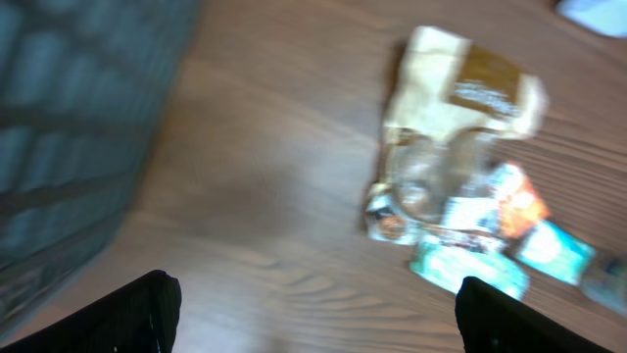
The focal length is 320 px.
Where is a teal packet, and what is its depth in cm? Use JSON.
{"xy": [554, 253], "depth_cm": 34.9}
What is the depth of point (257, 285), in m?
0.34
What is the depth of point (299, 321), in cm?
34.9
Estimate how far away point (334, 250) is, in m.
0.35
